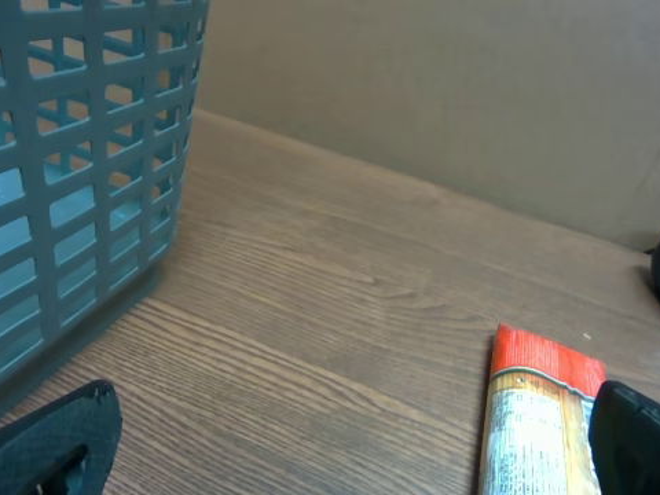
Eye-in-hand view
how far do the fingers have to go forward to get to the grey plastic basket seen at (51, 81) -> about 11.0 centimetres
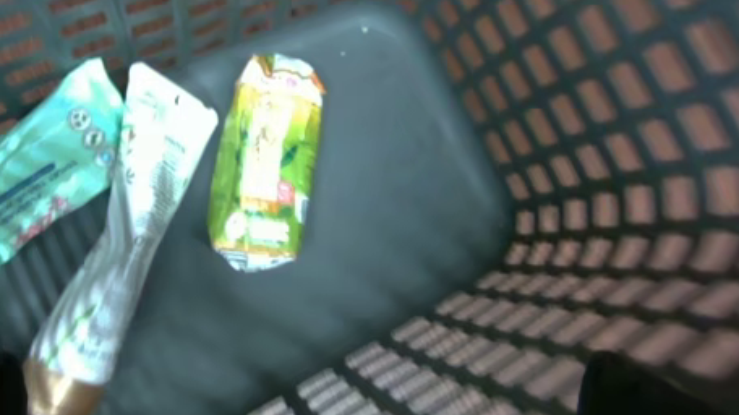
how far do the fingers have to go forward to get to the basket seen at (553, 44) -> about 24.2 centimetres
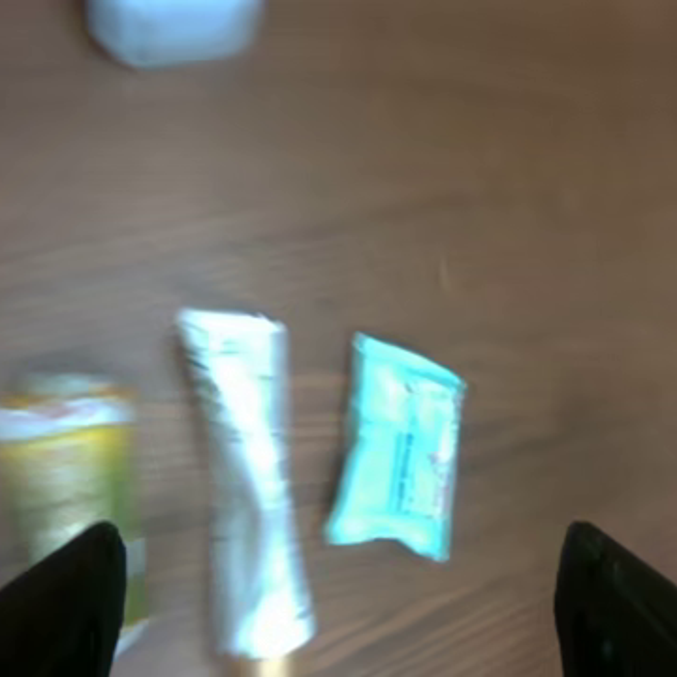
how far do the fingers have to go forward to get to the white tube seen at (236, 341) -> about 24.6 centimetres
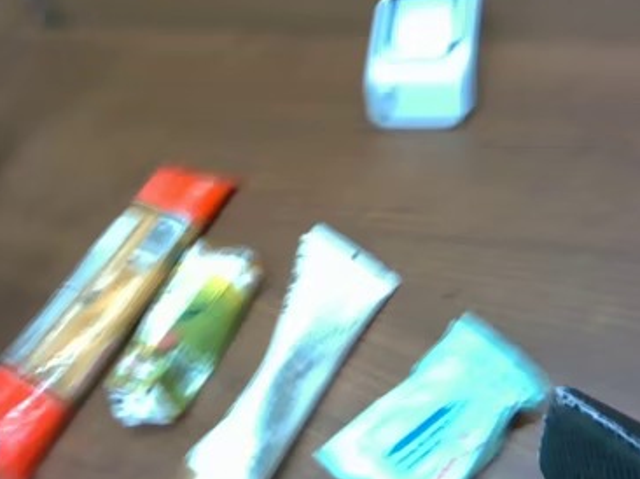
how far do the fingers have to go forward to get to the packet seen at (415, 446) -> about 16.7 centimetres
